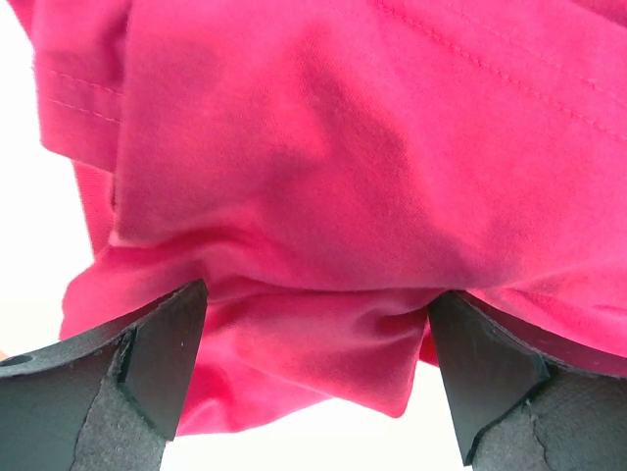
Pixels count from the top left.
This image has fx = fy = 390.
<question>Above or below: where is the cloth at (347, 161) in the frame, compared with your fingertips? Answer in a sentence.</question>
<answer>In the frame, the cloth at (347, 161) is above the fingertips.</answer>
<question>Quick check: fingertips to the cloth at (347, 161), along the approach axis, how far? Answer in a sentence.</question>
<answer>The forward offset of the cloth at (347, 161) from the gripper's fingertips along the tool axis is 0.7 centimetres.</answer>
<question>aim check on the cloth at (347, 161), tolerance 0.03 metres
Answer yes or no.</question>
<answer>No.</answer>
